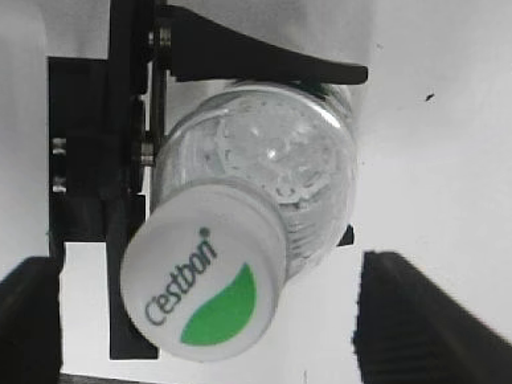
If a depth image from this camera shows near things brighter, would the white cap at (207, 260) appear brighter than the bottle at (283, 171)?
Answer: yes
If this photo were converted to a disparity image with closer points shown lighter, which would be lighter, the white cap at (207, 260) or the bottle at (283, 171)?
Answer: the white cap
